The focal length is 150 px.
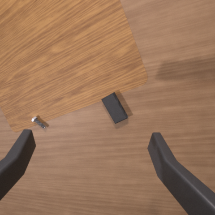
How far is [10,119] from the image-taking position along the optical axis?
27.6 centimetres

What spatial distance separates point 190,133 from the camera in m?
0.20

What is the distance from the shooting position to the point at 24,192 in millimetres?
319

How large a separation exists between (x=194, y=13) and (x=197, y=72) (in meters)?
0.06

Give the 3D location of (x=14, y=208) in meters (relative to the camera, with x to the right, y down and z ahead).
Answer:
(-0.219, 0.235, 0.343)

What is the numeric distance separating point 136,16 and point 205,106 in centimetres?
13.5

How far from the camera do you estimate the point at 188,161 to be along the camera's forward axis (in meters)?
0.21

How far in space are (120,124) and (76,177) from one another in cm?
13.3

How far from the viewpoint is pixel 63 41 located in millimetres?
214

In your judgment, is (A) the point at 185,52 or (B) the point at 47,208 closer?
(A) the point at 185,52

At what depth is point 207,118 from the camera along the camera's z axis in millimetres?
196

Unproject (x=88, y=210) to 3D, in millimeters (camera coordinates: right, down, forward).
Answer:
(-35, 192, 284)

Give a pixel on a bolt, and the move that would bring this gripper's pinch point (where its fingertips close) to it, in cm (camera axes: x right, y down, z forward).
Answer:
[38, 122], offset (-10.6, 0.1, 13.8)

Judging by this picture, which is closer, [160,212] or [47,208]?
[160,212]

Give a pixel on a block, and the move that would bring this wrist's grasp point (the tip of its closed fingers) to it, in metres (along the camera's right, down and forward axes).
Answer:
[114,108], offset (0.021, -0.024, 0.095)

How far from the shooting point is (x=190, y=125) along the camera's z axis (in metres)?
0.20

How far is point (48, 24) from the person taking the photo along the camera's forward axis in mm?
213

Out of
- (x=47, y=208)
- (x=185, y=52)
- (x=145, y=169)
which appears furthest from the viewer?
(x=47, y=208)

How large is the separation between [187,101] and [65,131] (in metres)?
0.18
